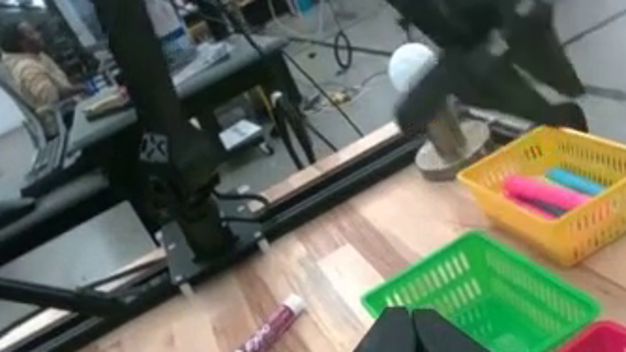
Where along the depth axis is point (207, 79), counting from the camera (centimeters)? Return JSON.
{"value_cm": 117.9}
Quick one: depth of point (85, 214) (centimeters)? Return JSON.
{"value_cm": 112.7}
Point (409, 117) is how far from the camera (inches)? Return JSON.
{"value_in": 16.1}
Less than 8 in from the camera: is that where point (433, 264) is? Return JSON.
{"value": false}
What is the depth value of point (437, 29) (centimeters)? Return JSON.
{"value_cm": 43.2}
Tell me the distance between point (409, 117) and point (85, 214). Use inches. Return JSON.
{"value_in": 34.2}
